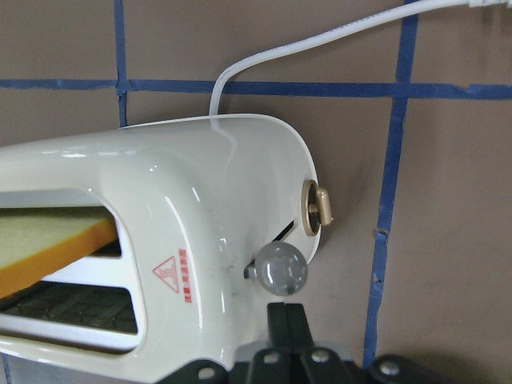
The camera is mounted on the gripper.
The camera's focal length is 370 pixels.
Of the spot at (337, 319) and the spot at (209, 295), the spot at (209, 295) is higher.
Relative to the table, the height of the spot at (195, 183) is fifteen centimetres.
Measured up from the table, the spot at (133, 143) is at fifteen centimetres.
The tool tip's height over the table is fifteen centimetres.
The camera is twenty-nine centimetres above the table.
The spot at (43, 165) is sixteen centimetres above the table.
